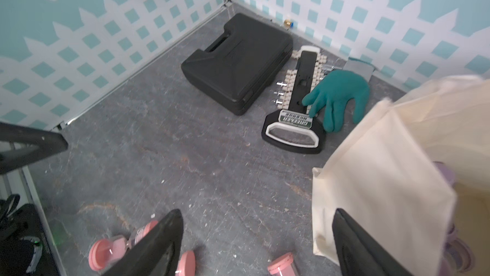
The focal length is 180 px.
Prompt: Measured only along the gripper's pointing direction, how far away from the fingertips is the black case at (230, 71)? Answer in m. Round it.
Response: Approximately 0.36 m.

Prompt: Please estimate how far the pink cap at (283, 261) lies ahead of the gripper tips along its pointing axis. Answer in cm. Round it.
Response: Close to 9 cm.

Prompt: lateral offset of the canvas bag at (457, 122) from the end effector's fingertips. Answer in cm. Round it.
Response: My estimate is 20 cm to the right.

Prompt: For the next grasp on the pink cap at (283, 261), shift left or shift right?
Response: Right.

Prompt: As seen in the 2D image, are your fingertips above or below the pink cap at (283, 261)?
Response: In the 2D image, the fingertips are above the pink cap at (283, 261).

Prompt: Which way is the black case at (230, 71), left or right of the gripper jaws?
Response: Confirmed: left.

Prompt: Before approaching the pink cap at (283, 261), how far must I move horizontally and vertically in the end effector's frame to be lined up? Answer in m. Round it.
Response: Move 0.04 m to the right and 0.21 m down.

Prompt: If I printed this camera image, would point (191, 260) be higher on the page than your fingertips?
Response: No.

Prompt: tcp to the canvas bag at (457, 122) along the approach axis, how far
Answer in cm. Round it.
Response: Looks like 10 cm.

